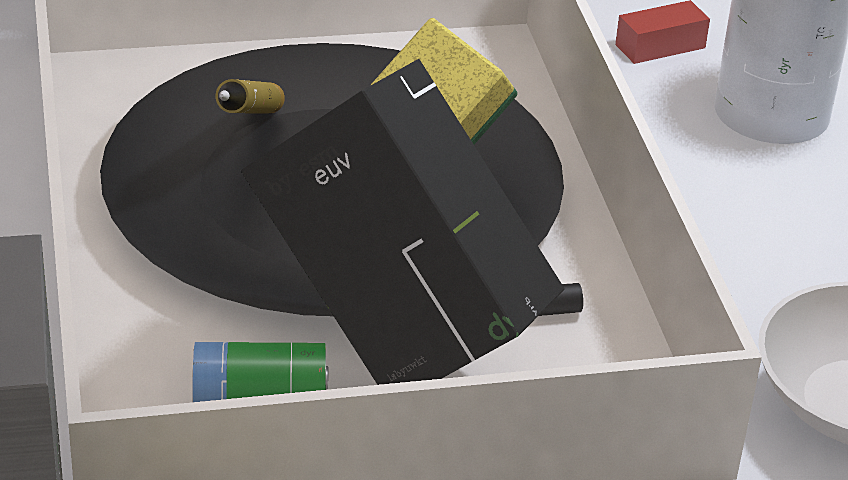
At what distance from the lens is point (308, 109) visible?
1119mm

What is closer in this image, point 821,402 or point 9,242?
point 9,242

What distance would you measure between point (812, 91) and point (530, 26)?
186 millimetres

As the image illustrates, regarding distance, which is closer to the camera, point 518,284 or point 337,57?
point 518,284

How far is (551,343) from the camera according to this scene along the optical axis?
38.42 inches

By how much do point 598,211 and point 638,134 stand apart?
75mm

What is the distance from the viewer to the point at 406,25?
1195mm

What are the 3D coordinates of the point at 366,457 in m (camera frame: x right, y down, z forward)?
(-0.025, 0.094, 0.856)

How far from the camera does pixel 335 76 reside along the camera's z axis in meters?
1.14

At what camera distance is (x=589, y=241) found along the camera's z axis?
3.420 ft

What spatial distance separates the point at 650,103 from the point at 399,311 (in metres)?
0.32

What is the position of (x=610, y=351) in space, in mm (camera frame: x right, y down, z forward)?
(92, 55, 973)

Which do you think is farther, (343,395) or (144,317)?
(144,317)

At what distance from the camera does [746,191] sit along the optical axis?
109.0cm

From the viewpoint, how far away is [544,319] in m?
0.99

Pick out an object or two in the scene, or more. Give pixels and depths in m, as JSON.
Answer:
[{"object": "block", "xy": [662, 31], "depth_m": 1.181}, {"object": "battery", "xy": [256, 369], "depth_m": 0.905}]

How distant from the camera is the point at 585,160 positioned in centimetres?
110.0

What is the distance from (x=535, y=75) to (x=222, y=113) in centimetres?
19.1
